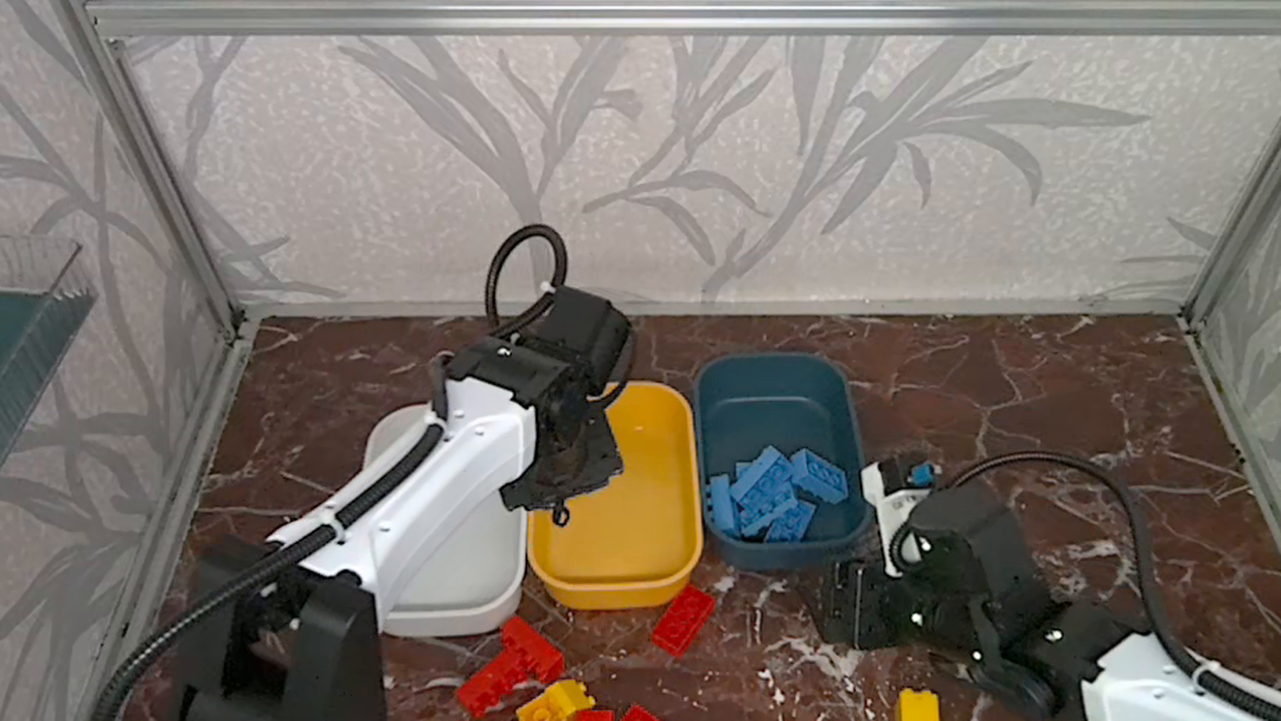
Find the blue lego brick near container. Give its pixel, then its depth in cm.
(807, 469), 101.6 cm
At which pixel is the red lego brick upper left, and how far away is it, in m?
(526, 656), 0.919 m
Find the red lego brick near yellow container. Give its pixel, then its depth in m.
(693, 607), 0.961 m
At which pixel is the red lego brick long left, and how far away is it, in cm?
(486, 689), 90.3 cm
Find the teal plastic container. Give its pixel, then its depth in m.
(748, 404), 1.132 m
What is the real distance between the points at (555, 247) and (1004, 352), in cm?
63.7
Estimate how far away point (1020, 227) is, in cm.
119.3
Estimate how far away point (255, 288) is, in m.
1.25
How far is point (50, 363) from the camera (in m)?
0.75
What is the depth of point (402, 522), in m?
0.55
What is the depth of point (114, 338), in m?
1.05
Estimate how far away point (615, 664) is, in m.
0.95
